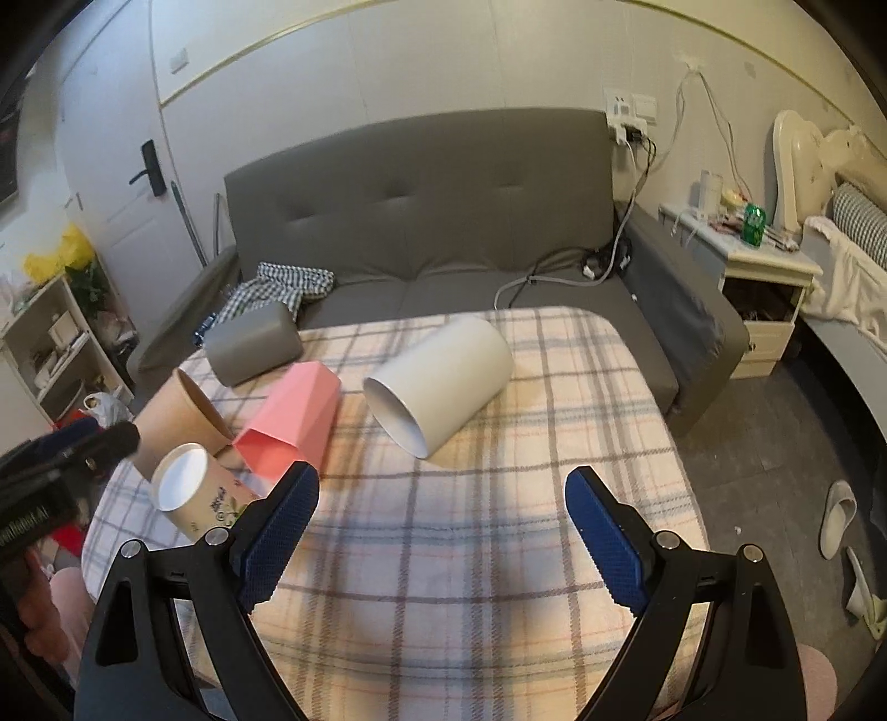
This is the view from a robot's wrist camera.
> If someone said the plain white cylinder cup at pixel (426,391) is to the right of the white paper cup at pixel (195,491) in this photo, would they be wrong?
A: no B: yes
A: no
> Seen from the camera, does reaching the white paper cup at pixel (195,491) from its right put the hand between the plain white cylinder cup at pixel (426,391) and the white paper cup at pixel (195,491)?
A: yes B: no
A: yes
